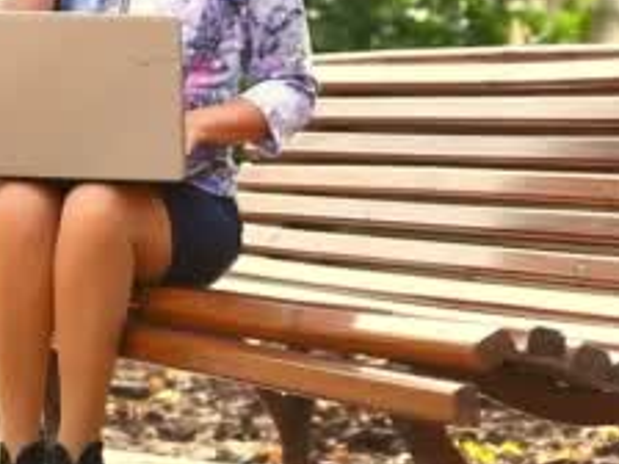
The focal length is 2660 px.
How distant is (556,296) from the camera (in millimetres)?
5117

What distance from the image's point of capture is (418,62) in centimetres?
606

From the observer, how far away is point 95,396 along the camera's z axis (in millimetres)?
4991

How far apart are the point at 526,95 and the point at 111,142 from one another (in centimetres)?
104

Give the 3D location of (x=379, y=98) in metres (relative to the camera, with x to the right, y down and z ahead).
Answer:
(0.16, -0.31, 6.10)

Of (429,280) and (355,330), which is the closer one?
(355,330)

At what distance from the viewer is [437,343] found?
14.3ft

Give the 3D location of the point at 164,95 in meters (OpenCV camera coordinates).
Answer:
(-0.26, -0.25, 4.81)

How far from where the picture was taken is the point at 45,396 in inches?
212

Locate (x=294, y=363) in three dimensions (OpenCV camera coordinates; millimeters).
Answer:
(-27, 230, 4682)

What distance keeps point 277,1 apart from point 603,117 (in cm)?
68

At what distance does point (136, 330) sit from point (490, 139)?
2.94ft

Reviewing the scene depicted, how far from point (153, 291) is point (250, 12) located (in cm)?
59

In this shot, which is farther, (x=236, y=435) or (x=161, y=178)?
(x=236, y=435)

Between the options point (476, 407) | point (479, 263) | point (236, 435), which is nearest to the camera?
point (476, 407)

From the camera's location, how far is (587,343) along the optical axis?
4306mm

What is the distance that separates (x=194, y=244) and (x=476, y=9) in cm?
1084

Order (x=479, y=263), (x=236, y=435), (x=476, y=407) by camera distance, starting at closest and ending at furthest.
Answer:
(x=476, y=407), (x=479, y=263), (x=236, y=435)

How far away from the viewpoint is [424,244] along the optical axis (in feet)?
18.4

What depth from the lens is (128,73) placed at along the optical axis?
15.9ft

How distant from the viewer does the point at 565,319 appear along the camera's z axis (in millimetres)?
4914

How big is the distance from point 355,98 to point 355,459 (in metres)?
1.66

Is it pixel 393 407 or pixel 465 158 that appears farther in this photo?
pixel 465 158
